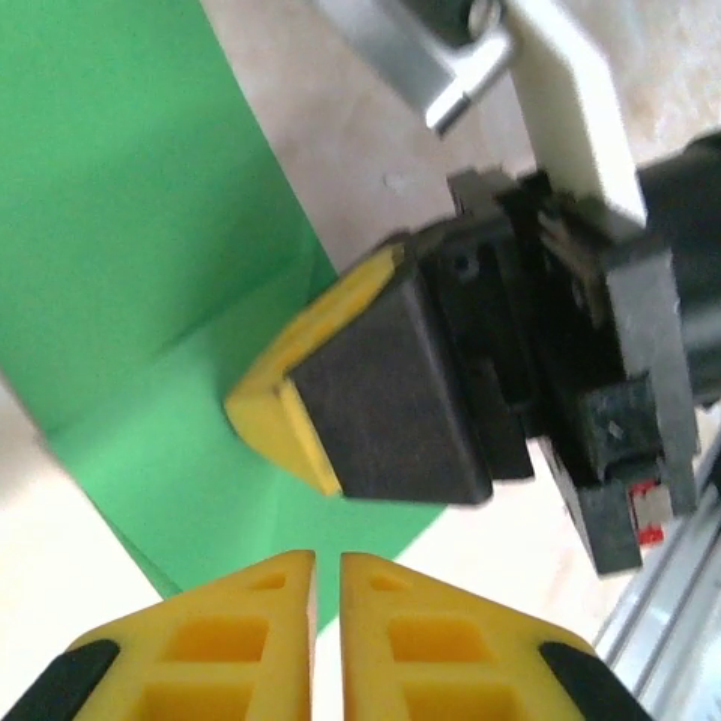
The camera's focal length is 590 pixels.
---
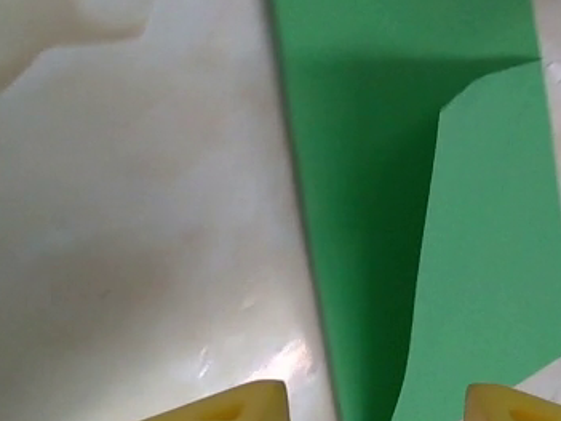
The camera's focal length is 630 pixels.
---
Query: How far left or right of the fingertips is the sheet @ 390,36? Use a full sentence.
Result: Laterally, the sheet @ 390,36 lies away from the gripper tips by 0.3 centimetres to the right.
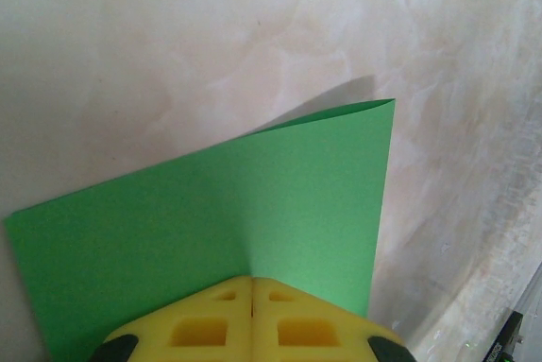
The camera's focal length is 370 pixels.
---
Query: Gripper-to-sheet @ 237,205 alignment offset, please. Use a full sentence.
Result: To face the sheet @ 237,205 head-on, the hand should translate 0.3 centimetres to the left and 2.7 centimetres up.
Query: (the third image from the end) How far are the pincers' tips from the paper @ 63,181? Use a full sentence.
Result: The paper @ 63,181 sits 11.7 centimetres from the gripper's fingertips.
